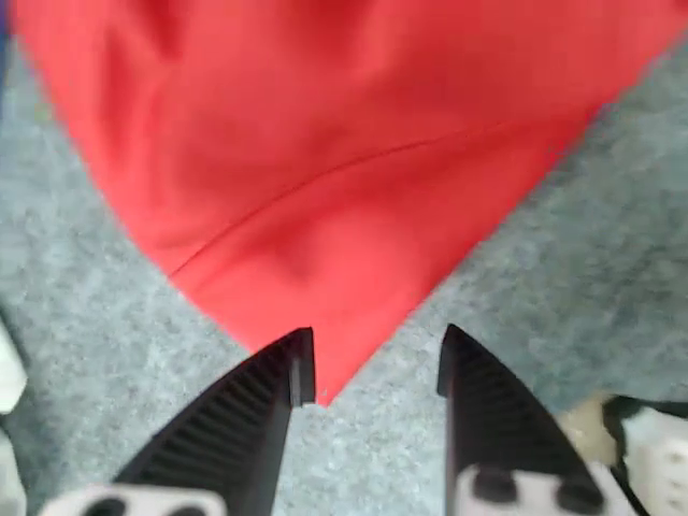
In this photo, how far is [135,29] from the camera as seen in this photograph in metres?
0.13

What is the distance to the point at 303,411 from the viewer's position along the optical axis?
0.549ft

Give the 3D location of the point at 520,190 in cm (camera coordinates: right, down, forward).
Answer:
(5.1, -1.9, 13.8)

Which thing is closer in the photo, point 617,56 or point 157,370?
point 617,56

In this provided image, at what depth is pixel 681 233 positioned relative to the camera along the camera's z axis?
0.14 metres

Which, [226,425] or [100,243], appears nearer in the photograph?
[226,425]

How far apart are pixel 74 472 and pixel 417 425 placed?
131 mm

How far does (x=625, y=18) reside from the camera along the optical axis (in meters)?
0.12

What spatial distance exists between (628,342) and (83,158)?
17.5 cm

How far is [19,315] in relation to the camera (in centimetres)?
16.2

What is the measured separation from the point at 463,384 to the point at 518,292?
5.8cm

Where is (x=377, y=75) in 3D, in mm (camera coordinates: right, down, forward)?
(10, -49, 130)

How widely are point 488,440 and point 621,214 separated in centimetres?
8.9

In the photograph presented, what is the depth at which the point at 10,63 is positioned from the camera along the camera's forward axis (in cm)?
13.5

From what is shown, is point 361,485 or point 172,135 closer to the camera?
point 172,135

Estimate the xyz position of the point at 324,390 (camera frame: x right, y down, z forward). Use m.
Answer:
(-0.006, 0.045, 0.164)

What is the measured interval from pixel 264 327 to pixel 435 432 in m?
0.07

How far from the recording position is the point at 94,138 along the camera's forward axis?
0.14 meters

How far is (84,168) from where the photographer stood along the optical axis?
144 mm

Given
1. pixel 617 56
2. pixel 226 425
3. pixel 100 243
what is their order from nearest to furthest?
pixel 226 425 → pixel 617 56 → pixel 100 243

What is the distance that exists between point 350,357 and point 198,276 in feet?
0.18

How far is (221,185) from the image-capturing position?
0.469 feet

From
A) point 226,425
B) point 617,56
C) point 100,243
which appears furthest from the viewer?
point 100,243
